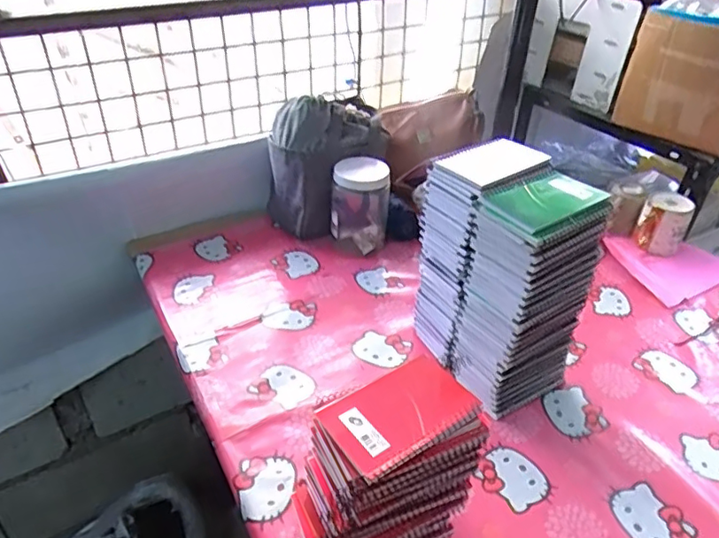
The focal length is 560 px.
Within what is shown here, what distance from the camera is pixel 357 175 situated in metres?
0.978

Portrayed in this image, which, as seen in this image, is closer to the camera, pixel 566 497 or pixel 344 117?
pixel 566 497

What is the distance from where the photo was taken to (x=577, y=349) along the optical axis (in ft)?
2.704

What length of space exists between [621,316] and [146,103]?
85.2cm

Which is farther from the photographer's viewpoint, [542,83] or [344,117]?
[542,83]

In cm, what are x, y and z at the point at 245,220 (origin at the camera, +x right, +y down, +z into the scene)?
(-22.0, -9.4, 108.4)

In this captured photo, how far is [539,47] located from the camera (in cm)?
121.0

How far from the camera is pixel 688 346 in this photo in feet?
2.755

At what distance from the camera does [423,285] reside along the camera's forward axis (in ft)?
2.625

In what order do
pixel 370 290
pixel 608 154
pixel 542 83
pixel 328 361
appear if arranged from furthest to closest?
pixel 608 154
pixel 542 83
pixel 370 290
pixel 328 361

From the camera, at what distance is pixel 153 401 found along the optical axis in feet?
3.835

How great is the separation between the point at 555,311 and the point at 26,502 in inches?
42.11

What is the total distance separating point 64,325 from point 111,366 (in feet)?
0.397

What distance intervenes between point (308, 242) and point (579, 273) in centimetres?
52.7

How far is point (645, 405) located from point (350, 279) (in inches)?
18.90

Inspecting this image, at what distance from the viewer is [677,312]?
0.897 meters

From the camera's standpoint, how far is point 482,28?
123.9 centimetres

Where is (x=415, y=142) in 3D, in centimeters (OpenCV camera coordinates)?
(11.4, -25.5, 113.0)

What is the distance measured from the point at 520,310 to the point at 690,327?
41.9 centimetres

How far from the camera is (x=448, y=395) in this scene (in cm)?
53.2

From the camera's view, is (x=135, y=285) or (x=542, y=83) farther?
(x=542, y=83)

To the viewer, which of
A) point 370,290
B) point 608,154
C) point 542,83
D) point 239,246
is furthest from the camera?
point 608,154

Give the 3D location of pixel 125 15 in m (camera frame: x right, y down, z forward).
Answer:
(-0.338, -0.366, 0.806)
